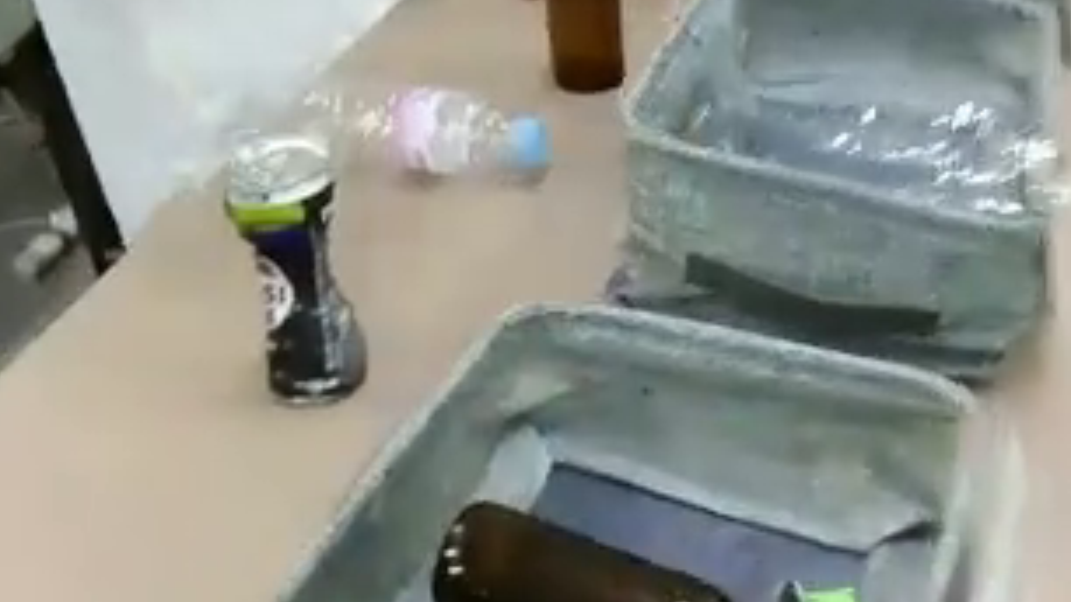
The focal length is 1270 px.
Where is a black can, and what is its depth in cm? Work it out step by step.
Location: (281, 176)
Opposite edges: (269, 137), (322, 402)
Size in the image = √((322 - 269)² + (402 - 137)²) = 270 px
True size ≈ 13.8 cm
Distance from the camera = focal length · true size / size in the image = 1270 · 13.8 / 270 = 64.9 cm
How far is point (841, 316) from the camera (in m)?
0.594
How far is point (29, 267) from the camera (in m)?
2.503
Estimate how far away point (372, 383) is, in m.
0.666
